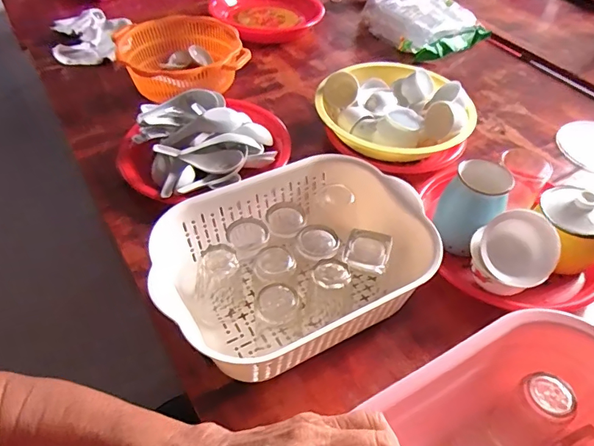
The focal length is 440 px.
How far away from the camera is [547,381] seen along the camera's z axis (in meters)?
0.385

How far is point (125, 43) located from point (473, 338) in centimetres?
87.7

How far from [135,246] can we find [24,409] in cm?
30.8

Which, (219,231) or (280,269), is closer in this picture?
(280,269)

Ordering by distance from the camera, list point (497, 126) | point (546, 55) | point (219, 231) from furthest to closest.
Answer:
point (546, 55), point (497, 126), point (219, 231)

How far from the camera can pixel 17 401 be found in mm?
312

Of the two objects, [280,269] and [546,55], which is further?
[546,55]

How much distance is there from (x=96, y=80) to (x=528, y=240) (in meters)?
0.885

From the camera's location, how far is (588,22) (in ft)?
3.559

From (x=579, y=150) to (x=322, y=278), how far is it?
0.576 meters

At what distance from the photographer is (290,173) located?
564mm

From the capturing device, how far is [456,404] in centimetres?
43.6

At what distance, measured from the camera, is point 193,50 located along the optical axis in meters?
0.907

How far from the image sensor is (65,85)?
0.976 meters

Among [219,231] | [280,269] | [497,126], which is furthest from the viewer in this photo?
[497,126]

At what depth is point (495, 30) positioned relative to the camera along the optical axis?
1026 mm

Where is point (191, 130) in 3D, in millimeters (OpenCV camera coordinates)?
(-159, -139, 672)

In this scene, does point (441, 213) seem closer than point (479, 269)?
No

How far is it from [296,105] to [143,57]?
1.174ft

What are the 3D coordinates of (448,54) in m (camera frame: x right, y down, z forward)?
(0.329, -0.364, 0.965)

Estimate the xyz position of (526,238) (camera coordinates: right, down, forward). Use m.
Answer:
(0.269, 0.019, 0.515)

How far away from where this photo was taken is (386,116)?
697mm

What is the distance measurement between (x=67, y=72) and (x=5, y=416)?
83.8 cm
